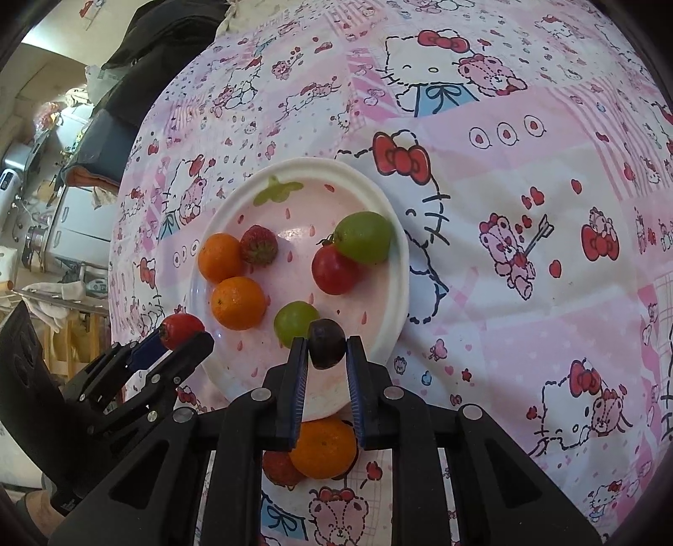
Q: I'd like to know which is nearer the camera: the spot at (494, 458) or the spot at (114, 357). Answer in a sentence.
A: I'd say the spot at (494, 458).
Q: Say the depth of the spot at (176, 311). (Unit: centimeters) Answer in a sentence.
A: I'd estimate 27.4cm.
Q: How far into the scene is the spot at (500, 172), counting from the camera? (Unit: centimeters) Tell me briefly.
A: Somewhere near 12.0cm.
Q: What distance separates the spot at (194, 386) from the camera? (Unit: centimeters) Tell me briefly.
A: Depth: 22.2cm.
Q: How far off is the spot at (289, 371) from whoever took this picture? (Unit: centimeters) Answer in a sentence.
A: The depth is 9.2cm.
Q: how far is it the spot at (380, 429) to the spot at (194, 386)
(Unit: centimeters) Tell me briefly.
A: 22.5cm
